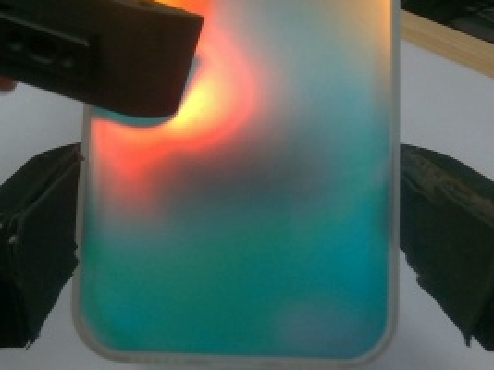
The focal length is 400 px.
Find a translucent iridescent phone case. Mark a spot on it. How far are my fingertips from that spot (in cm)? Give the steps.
Where the fingertips would meet: at (227, 170), depth ≈ 11.2 cm
Translucent iridescent phone case: at (237, 239), depth ≈ 8.2 cm
Ahead = object depth - fingertip depth = 8.2 - 11.2 = -3.0 cm
Right of the fingertips ≈ 0.0 cm
Down from the fingertips ≈ 1.2 cm
Total distance = √(ahead² + right² + down²) = √((-3.0)² + 0.0² + 1.2²) = 3.2 cm
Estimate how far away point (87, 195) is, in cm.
8.3
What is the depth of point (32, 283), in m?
0.070
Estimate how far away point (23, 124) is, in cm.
33.1
